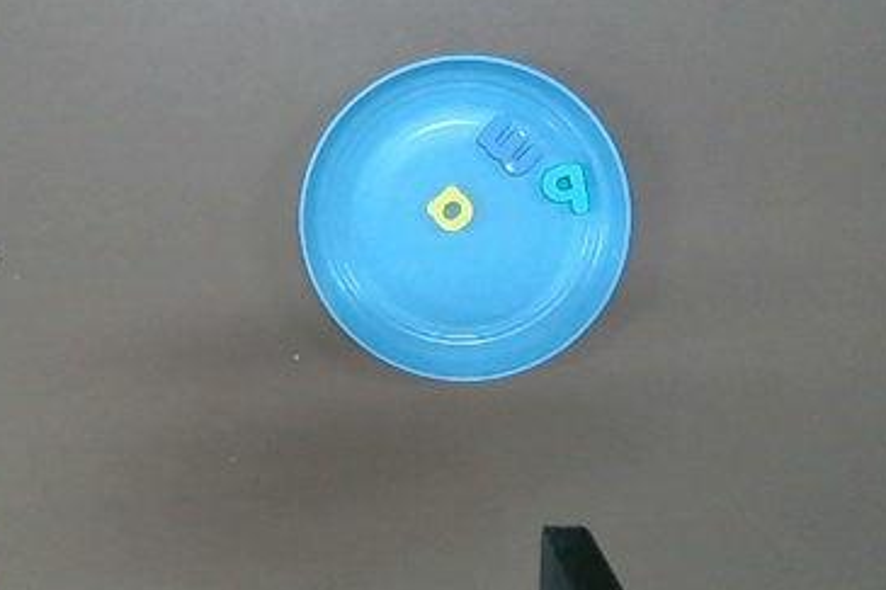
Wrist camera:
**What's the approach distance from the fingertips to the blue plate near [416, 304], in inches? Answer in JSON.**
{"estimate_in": 16.5}

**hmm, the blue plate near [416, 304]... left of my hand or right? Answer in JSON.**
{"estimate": "right"}

